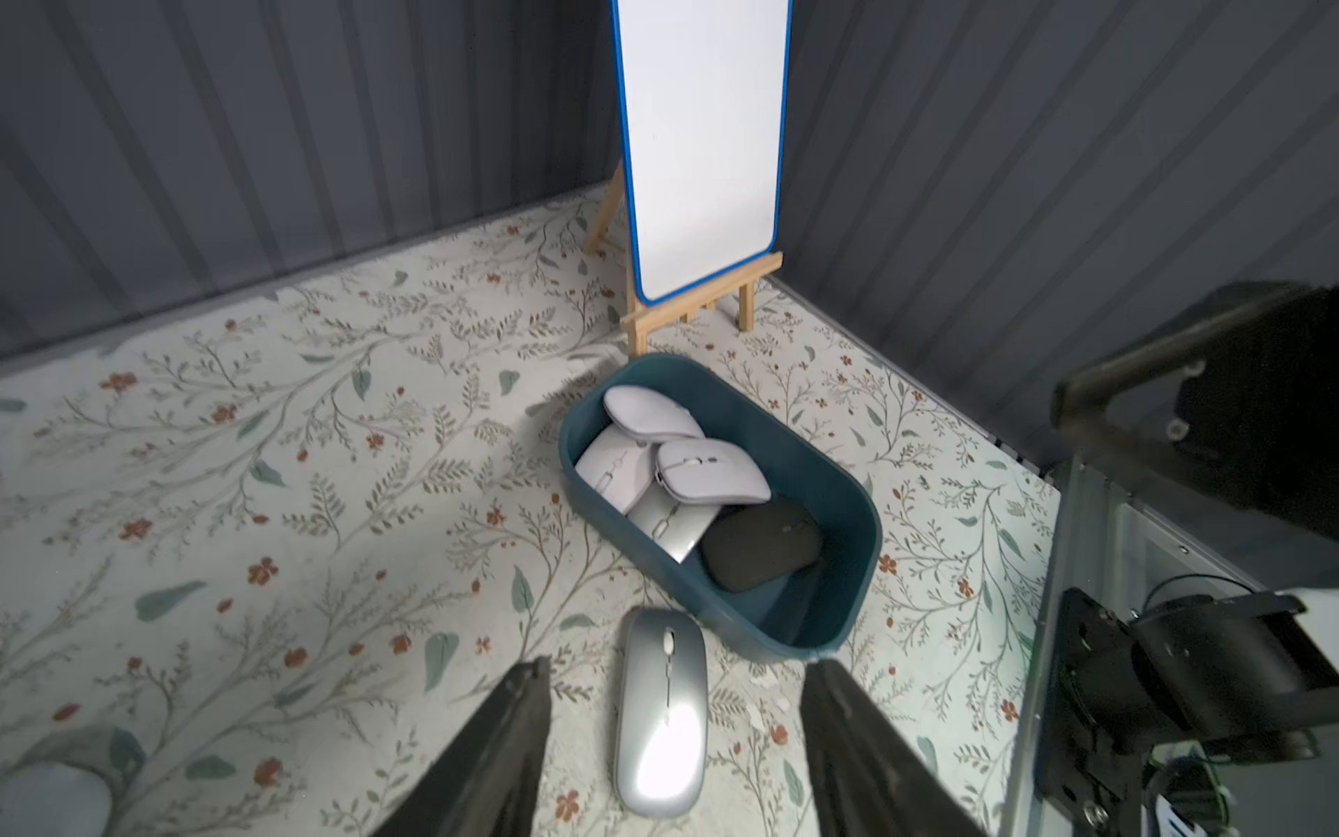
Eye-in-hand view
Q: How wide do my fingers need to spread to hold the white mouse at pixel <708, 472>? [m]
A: 0.05
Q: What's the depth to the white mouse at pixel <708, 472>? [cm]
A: 38
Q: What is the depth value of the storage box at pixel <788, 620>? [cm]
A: 37
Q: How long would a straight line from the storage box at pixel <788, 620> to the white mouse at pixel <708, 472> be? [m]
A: 0.12
